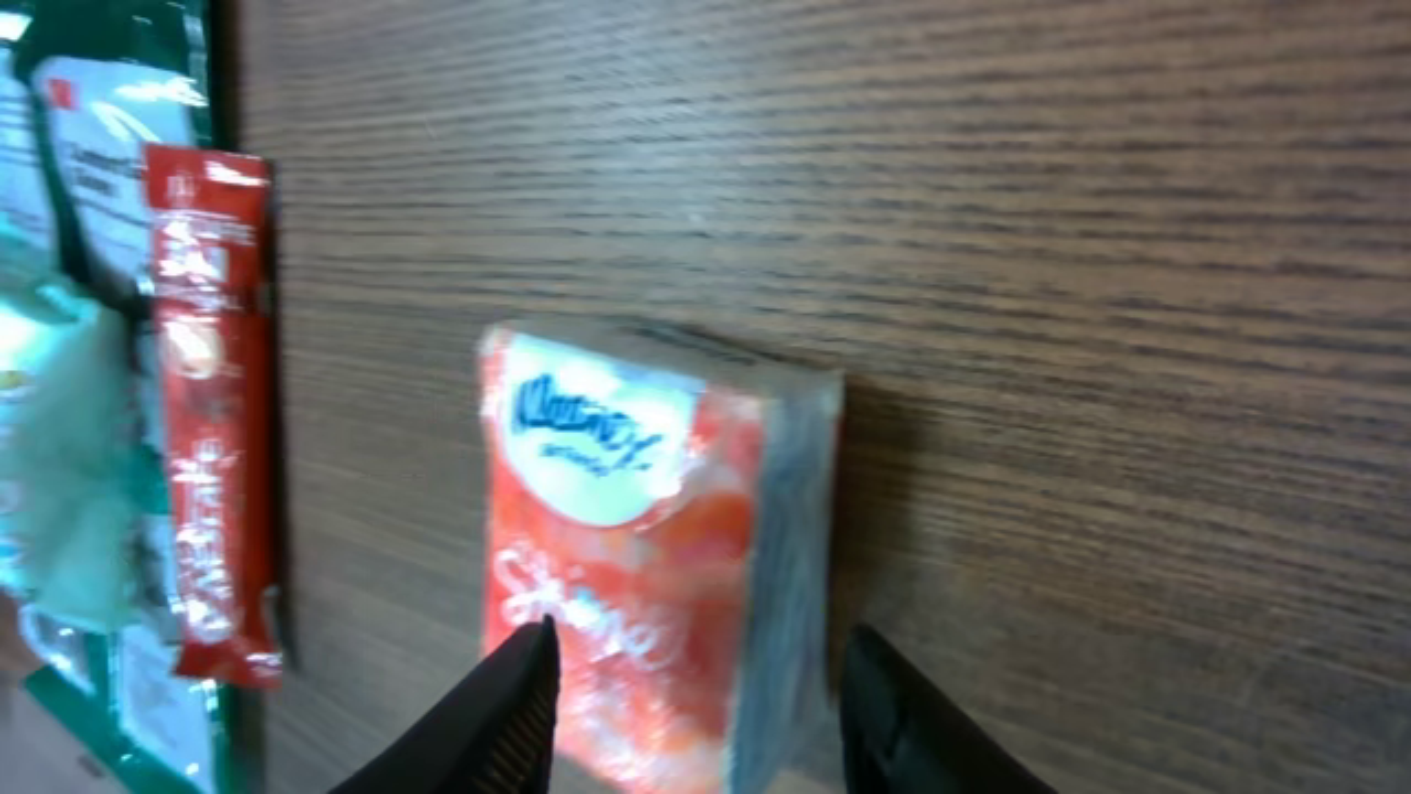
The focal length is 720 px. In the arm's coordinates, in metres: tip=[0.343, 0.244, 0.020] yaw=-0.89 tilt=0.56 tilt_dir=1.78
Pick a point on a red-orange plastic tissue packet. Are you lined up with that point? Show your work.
Red-orange plastic tissue packet: pixel (664, 433)
Going straight down, the gripper lands at: (708, 647)
Gap right in the image ≈ -0.007 m
Gap up in the image ≈ 0.030 m
Image right, in the arm's axes = (cos(yaw), sin(yaw)) = (cos(-0.89), sin(-0.89)) = (0.629, -0.777)
Image up, in the arm's axes = (-sin(yaw), cos(yaw)) = (0.777, 0.629)
Move = gap right · image right + gap up · image up = -0.007 · (0.629, -0.777) + 0.030 · (0.777, 0.629) = (0.019, 0.024) m
Target = tip + move = (0.343, 0.244) + (0.019, 0.024) = (0.362, 0.268) m
Length of the move = √(0.019² + 0.024²) = 0.031 m
Lined up (within 0.02 m)? 0.031 ≥ 0.02, so no
